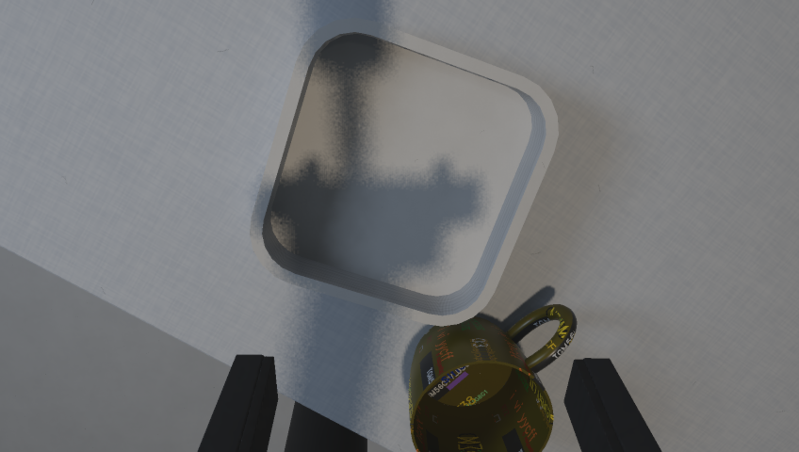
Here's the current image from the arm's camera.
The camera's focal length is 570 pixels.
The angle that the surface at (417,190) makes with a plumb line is 90°.
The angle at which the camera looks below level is 73°.
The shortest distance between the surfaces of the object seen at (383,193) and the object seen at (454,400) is 0.006 metres.
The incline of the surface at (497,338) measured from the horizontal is 86°.
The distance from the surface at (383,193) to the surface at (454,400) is 0.157 metres.
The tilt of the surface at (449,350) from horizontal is 88°.
